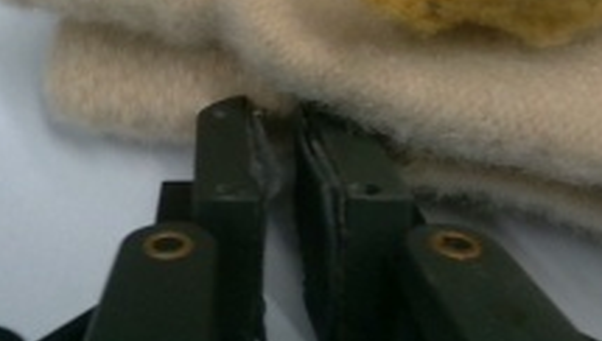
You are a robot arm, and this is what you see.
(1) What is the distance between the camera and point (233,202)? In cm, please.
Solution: 7.3cm
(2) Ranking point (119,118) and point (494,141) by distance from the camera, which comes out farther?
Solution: Point (119,118)
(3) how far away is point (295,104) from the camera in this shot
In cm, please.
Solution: 9.4cm
